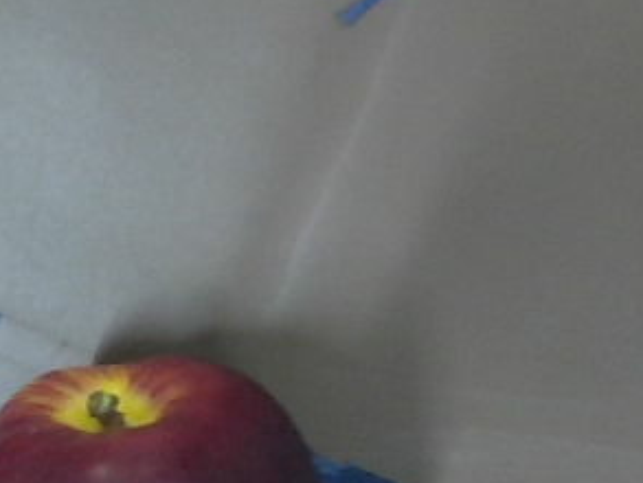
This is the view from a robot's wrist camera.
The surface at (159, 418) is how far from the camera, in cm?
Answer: 19.6cm
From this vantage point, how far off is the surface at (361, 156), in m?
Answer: 0.228m
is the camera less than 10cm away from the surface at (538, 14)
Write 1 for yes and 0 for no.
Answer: 0
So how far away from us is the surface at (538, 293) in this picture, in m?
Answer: 0.231m
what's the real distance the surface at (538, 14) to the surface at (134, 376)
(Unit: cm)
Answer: 11.4cm
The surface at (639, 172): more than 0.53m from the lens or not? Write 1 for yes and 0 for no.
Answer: 0
